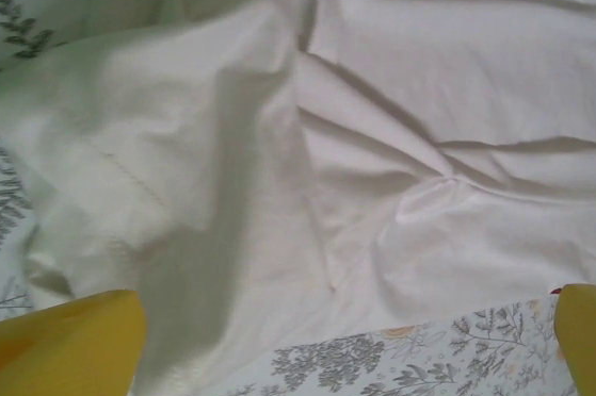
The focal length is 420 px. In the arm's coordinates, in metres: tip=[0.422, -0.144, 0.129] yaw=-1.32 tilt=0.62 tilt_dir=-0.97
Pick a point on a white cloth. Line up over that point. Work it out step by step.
White cloth: pixel (460, 149)
Going straight down, the gripper lands at: (208, 183)
Offset right in the image ≈ 0.159 m
Offset up in the image ≈ -0.009 m (measured parallel to the ground, though from here the point appears above the landing spot)
Image right, in the arm's axes = (cos(yaw), sin(yaw)) = (cos(-1.32), sin(-1.32)) = (0.248, -0.969)
Image up, in the arm's axes = (-sin(yaw), cos(yaw)) = (0.969, 0.248)
Move = offset right × image right + offset up × image up = 0.159 × (0.248, -0.969) + (-0.009) × (0.969, 0.248) = (0.031, -0.156) m
Target = tip + move = (0.422, -0.144) + (0.031, -0.156) = (0.453, -0.300) m
Length of the move = √(0.031² + (-0.156)²) = 0.159 m
Lined up already (within 0.02 m)? 0.159 ≥ 0.02, so no
